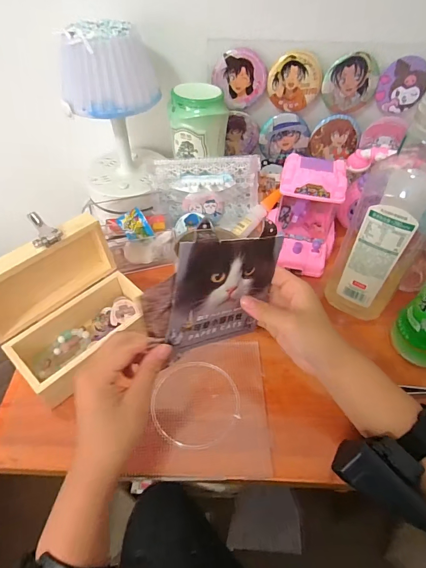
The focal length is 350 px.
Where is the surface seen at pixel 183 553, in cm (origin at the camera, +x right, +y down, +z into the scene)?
(-4.1, 37.3, 48.8)

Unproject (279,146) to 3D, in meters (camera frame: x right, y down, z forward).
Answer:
(0.100, -0.207, 0.528)

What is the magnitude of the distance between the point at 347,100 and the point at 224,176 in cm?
19.6

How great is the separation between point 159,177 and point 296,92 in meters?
0.22

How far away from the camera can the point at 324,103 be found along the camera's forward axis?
49.0 cm

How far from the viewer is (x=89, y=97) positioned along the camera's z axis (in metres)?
0.39

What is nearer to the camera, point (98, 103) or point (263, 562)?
point (98, 103)

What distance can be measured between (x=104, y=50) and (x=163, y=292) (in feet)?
0.92

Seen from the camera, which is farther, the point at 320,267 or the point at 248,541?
the point at 248,541

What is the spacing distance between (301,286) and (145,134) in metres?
0.38

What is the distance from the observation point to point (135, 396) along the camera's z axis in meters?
0.28

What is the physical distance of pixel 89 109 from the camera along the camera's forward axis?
40.1 cm

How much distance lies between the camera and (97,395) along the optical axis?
0.26 meters

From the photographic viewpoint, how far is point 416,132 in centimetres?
29.1

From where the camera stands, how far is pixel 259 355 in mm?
406

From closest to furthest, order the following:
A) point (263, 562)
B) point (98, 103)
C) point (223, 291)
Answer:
1. point (223, 291)
2. point (98, 103)
3. point (263, 562)

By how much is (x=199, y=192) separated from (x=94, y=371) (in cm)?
30.1

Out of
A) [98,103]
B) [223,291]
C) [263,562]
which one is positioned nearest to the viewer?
[223,291]

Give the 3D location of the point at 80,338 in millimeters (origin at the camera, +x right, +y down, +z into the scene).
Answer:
(-152, 62, 405)

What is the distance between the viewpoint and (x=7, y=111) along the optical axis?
2.525ft

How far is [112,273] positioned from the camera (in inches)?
16.58

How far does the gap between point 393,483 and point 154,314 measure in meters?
0.22

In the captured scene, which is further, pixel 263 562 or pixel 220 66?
pixel 263 562
